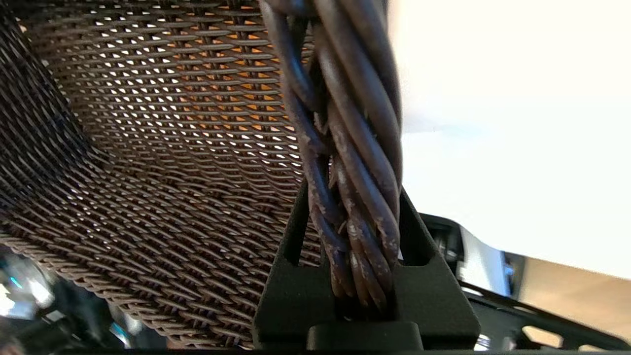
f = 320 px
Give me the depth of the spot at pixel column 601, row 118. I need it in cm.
The distance between the lens and the spot at pixel column 601, row 118 is 30.2 cm.
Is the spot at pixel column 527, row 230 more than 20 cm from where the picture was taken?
yes
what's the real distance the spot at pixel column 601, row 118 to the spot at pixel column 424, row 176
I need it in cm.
The real-world distance between the spot at pixel column 601, row 118 and the spot at pixel column 424, row 176 is approximately 17.6 cm.
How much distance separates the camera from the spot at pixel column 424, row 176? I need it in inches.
The spot at pixel column 424, row 176 sits 15.7 in from the camera.
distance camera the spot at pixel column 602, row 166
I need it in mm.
From the viewpoint of this photo, the spot at pixel column 602, row 166 is 309 mm away.
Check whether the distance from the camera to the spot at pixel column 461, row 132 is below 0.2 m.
no
